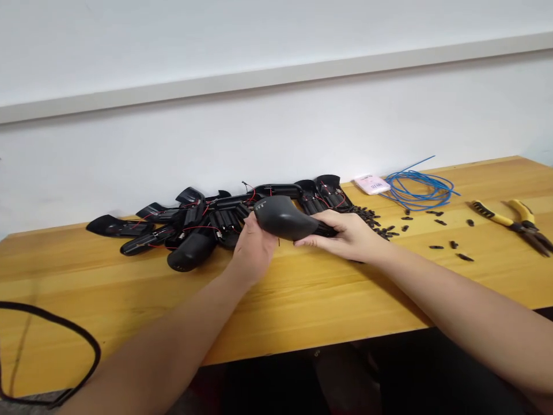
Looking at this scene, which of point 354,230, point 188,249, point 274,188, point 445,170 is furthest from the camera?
point 445,170

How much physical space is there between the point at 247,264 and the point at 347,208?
0.27 meters

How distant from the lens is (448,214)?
38.5 cm

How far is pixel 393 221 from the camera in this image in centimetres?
38.3

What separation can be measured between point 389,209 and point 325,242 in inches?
10.14

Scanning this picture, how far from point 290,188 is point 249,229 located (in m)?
0.22

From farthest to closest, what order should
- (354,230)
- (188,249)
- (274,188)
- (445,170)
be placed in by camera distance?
(445,170) → (274,188) → (188,249) → (354,230)

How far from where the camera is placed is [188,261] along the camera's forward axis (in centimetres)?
32.3

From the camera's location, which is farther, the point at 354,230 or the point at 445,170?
the point at 445,170

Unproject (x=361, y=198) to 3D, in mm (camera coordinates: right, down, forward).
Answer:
(208, -29, 448)

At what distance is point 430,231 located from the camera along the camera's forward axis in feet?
1.18

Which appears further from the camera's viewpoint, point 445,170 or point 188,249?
point 445,170

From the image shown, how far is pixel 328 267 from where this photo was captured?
1.074 ft

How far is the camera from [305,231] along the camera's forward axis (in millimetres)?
236

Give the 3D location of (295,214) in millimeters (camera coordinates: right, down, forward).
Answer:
(23, 12, 228)

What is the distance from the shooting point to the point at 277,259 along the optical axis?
349mm

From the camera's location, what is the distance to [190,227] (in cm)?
37.2

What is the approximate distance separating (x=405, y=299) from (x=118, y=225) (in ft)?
2.09

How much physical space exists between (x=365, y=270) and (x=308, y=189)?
0.25 metres

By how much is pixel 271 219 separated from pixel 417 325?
27.4 centimetres

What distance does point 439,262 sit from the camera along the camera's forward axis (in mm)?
309

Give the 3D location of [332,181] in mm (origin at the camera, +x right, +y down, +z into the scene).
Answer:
(143, -87, 464)

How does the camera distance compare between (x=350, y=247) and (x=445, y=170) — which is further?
(x=445, y=170)
